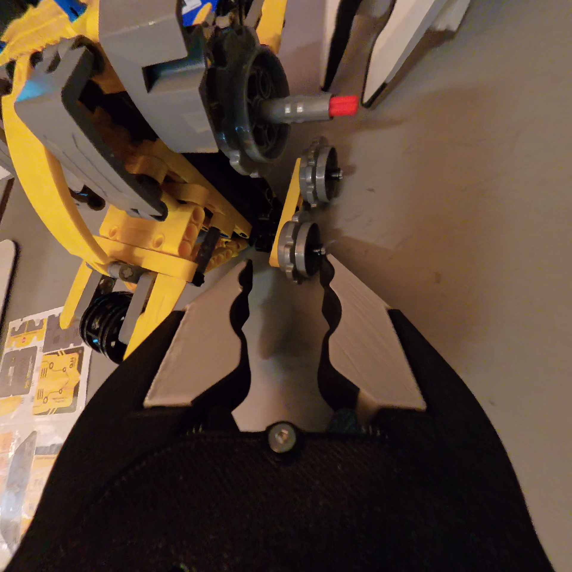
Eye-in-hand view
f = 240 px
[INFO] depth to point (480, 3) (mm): 161
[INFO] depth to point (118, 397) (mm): 64
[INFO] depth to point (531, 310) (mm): 112
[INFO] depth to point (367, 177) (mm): 158
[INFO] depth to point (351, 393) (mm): 66
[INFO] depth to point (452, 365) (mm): 117
